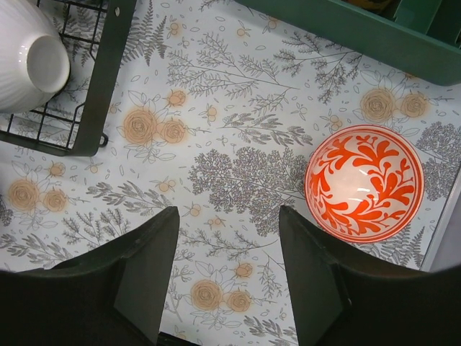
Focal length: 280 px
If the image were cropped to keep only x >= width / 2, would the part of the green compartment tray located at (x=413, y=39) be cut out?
no

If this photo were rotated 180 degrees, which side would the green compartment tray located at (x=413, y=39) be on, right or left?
left

